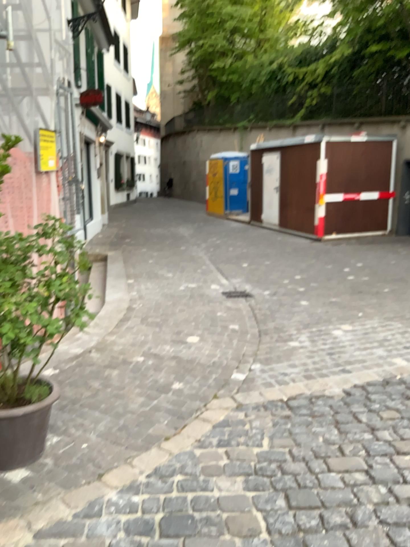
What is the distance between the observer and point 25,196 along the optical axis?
4336 mm

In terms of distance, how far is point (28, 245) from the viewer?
2.32m

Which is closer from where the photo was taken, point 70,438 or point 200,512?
point 200,512

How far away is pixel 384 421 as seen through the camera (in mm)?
2994

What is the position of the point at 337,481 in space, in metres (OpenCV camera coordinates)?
(0.68, 1.08, 2.39)

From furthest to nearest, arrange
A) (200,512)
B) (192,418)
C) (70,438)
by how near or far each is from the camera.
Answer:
1. (192,418)
2. (70,438)
3. (200,512)

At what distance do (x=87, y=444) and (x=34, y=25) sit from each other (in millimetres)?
3925

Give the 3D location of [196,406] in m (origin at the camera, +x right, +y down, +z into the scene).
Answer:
(-0.07, 0.93, 3.19)

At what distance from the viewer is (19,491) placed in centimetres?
224

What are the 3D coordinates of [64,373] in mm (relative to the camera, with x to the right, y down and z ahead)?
(-1116, 803, 3631)

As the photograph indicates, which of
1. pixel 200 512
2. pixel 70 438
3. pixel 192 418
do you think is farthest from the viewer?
pixel 192 418

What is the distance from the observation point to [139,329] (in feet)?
15.4

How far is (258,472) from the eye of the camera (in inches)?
96.9

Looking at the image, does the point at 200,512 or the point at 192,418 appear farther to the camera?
the point at 192,418

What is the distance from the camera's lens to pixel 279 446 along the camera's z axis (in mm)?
2711

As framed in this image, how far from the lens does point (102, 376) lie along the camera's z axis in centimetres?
359

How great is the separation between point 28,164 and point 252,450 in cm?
331

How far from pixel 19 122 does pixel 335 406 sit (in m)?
3.55

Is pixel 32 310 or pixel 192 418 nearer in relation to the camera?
pixel 32 310

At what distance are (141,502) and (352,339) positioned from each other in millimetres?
2904

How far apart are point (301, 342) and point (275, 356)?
48 centimetres

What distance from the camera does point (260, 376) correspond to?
12.1ft

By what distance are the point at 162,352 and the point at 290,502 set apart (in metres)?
2.07
